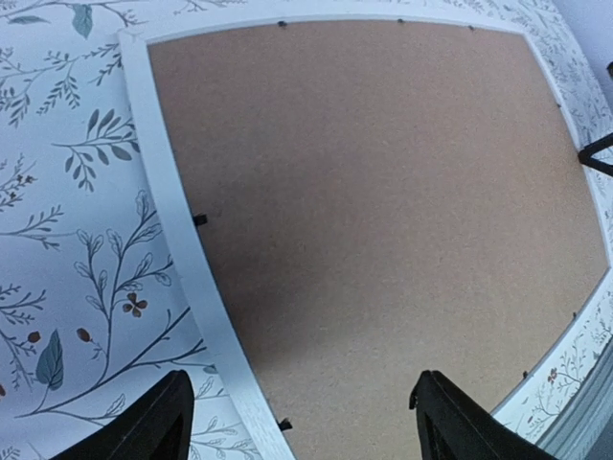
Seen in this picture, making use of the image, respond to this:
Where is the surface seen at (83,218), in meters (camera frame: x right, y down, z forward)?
(-0.113, -0.004, 0.142)

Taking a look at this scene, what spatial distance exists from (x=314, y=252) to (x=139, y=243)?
0.09 meters

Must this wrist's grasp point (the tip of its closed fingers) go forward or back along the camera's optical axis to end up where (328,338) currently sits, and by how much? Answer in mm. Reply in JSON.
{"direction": "forward", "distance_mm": 71}

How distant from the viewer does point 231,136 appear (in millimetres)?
168

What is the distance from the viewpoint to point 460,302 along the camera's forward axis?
0.640ft

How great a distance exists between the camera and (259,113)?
17.5 cm

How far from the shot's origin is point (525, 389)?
0.21 m

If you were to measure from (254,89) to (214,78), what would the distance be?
0.03 meters

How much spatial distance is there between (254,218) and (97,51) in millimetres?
146

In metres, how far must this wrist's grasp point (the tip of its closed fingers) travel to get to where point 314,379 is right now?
0.07

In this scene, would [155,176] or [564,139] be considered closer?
[155,176]

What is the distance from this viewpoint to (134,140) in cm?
15.5

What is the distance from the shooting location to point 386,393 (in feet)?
0.56

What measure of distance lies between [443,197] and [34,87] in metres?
0.27

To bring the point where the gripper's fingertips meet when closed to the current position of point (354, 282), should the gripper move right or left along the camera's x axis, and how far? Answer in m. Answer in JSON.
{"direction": "right", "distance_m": 0.028}

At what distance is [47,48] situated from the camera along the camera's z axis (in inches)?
5.64

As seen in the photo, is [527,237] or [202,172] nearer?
[202,172]

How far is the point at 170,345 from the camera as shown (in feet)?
0.48

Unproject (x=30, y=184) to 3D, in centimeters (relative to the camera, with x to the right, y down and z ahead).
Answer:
(-14.8, -2.2, 13.3)

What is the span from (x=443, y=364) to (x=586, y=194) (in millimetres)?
290

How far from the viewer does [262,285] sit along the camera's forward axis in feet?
0.53

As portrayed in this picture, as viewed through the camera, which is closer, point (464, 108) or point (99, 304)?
point (99, 304)

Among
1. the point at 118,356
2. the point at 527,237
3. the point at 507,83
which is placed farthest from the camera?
the point at 507,83

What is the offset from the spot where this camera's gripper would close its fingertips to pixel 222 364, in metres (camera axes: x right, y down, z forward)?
(-0.040, 0.016, 0.053)

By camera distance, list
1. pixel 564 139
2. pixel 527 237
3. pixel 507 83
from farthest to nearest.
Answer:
pixel 564 139, pixel 507 83, pixel 527 237

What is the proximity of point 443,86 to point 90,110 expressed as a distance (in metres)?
0.25

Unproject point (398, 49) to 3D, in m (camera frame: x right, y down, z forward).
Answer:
(0.073, -0.135, 0.219)
